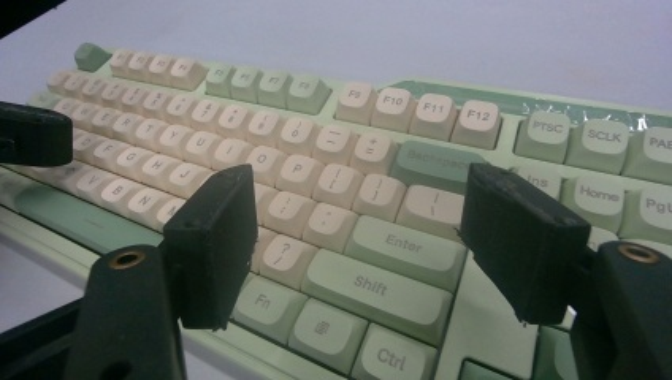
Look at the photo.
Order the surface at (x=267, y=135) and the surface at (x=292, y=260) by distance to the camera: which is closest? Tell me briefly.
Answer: The surface at (x=292, y=260) is closer.
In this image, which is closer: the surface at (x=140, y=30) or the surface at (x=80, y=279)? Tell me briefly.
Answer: The surface at (x=80, y=279), it seems.
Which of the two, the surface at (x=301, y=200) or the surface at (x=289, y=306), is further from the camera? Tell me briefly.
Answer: That would be the surface at (x=301, y=200).
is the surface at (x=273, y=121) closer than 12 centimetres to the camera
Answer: No
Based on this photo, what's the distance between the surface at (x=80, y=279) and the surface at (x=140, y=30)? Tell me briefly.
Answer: About 27.4 centimetres apart.
